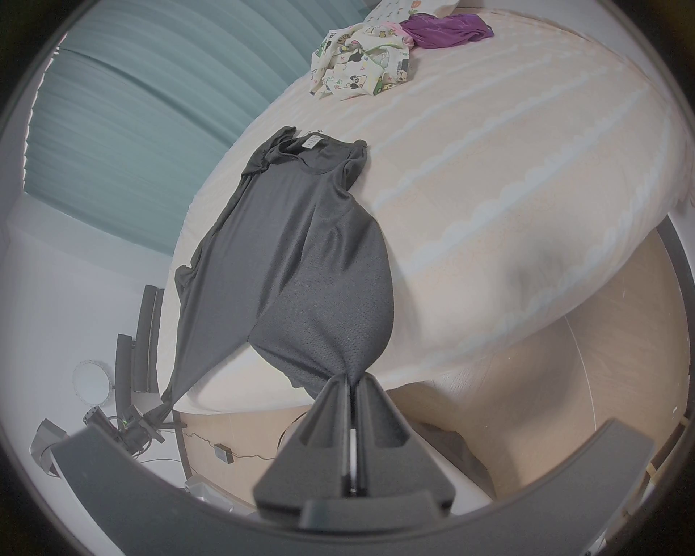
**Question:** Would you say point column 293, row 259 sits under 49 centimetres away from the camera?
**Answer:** Yep.

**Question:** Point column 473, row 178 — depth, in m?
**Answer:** About 0.128 metres.

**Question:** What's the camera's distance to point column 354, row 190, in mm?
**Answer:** About 195 millimetres.

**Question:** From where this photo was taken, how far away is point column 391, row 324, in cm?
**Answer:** About 12.5 centimetres.

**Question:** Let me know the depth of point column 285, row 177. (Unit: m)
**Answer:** About 0.299 metres.

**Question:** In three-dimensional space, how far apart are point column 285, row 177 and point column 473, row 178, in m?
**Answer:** About 0.291 metres.

